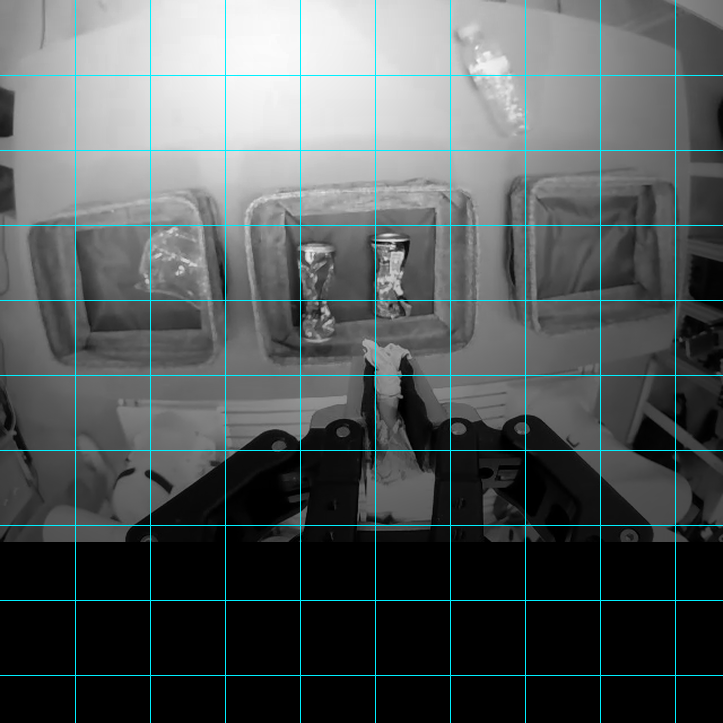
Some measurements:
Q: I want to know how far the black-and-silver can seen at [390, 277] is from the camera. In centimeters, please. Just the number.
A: 53.2
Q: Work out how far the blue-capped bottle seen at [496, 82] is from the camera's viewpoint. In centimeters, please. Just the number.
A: 48.9
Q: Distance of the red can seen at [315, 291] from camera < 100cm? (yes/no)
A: Yes.
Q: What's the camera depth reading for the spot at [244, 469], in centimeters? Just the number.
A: 9.4
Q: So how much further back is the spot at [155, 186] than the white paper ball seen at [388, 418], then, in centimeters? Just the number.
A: 38.3
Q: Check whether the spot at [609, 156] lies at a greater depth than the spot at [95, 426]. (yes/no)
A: No.
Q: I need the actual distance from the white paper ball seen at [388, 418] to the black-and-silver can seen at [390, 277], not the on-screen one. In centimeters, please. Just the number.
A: 39.9
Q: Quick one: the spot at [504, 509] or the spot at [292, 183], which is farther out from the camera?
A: spot at [504, 509]
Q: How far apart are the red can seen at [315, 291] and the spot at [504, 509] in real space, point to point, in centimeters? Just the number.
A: 76.5
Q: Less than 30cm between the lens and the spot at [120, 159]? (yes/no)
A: No.
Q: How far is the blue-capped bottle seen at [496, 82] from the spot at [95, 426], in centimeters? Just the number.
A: 204.5
